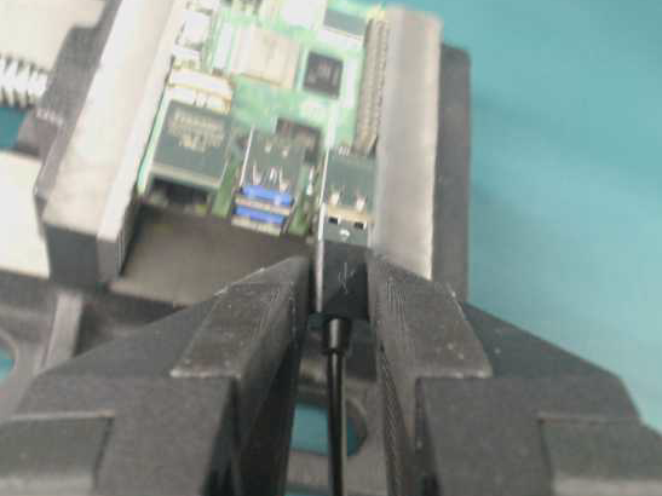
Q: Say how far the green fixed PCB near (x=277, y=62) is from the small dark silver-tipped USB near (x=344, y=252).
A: about 6.5 centimetres
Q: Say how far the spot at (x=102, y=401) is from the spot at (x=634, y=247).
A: about 24.2 centimetres
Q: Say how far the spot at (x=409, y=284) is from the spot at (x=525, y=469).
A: about 6.2 centimetres
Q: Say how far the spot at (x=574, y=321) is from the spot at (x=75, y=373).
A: about 20.4 centimetres
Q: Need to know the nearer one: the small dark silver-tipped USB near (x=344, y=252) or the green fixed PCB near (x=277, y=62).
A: the small dark silver-tipped USB
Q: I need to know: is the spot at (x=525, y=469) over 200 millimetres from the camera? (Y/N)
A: N
